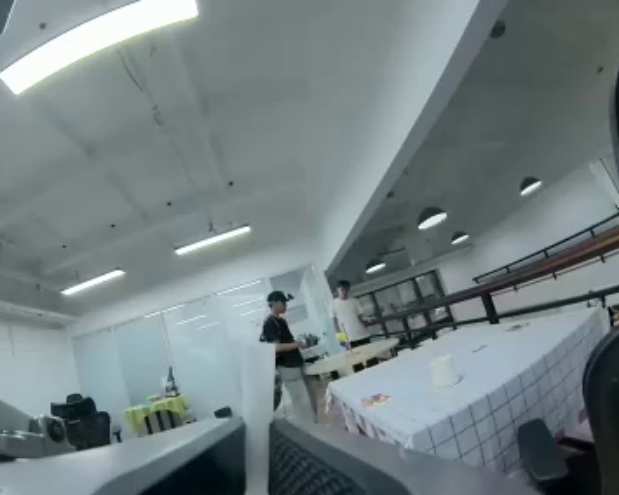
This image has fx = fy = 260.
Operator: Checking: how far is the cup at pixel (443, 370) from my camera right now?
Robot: ~79.0 centimeters
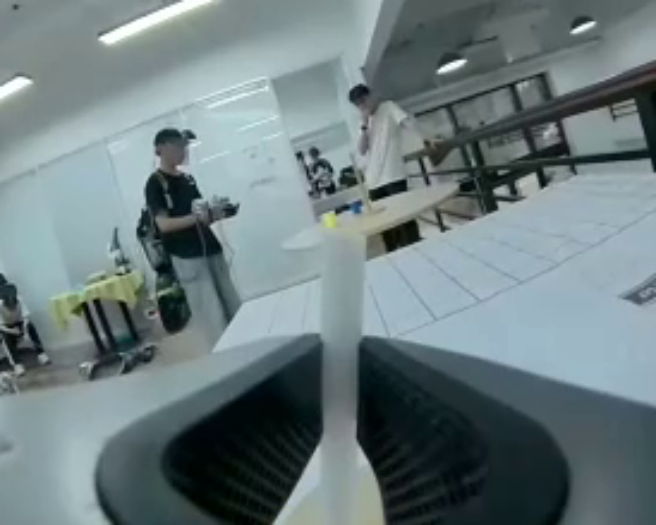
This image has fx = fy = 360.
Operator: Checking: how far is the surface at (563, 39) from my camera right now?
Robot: ~481.7 centimeters
